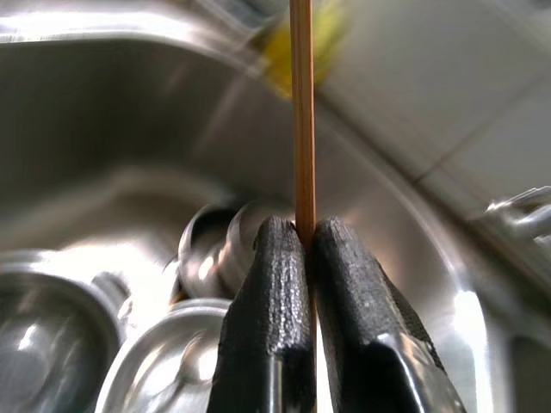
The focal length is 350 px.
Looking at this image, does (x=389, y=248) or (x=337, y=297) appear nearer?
(x=337, y=297)

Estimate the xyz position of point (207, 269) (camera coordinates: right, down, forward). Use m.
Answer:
(-0.080, 0.078, 0.414)

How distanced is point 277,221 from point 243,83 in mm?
355

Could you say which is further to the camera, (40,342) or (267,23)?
(267,23)

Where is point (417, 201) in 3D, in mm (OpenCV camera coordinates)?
(172, -3, 425)

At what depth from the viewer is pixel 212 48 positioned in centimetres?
38.5

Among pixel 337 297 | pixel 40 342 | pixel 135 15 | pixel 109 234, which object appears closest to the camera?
pixel 337 297

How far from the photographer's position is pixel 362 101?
0.453 m

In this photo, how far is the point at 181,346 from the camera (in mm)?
320

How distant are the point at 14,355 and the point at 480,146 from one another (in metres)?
0.506

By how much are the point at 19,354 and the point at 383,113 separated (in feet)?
1.469

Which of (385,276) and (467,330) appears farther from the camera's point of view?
(467,330)

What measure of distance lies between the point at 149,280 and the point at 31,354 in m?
0.132

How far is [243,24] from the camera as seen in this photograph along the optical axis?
0.397 m

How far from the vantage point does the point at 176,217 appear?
1.488ft

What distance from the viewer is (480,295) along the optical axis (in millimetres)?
368

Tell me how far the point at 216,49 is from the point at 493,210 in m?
0.330

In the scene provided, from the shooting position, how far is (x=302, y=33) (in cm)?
8.3

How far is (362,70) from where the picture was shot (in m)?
0.436

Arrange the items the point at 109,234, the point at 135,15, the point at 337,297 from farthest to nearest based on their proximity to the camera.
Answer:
the point at 109,234 → the point at 135,15 → the point at 337,297

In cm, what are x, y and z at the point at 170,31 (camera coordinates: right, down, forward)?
(-10.8, -17.7, 35.9)

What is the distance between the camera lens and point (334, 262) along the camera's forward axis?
73mm

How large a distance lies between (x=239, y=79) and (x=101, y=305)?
0.920 feet
